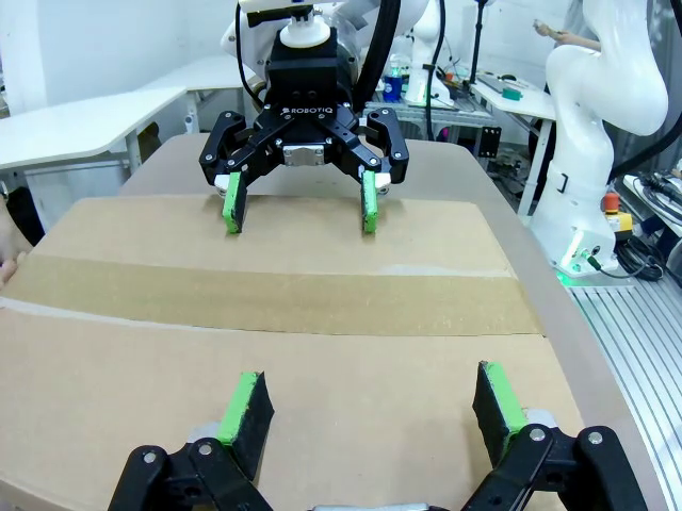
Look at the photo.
**Which is the more faraway one, the spot at pixel (535,301) or the spot at pixel (385,419)?**
the spot at pixel (535,301)

**In this image, which is closer: the spot at pixel (631,226) or the spot at pixel (612,319)?**
the spot at pixel (612,319)

**Along the optical axis, what's the offset from the spot at pixel (399,356) to the spot at pixel (441,252)? A rough figure will do.**
6 centimeters

**Estimate the distance from the camera to the spot at pixel (14,295). A rough figure will do.**
20 centimeters

**What is the true 3D distance from the spot at pixel (399,356) to the spot at pixel (612,319)? A rough figure will do.**
56 centimeters

**Report the point-to-point distance between the spot at pixel (14,295) and the spot at pixel (385,419). A rough figure will do.**
27 centimeters

**What is the distance between the spot at pixel (535,301) and the spot at pixel (631,226), measured point to point? A rough figure will do.**
55 centimeters

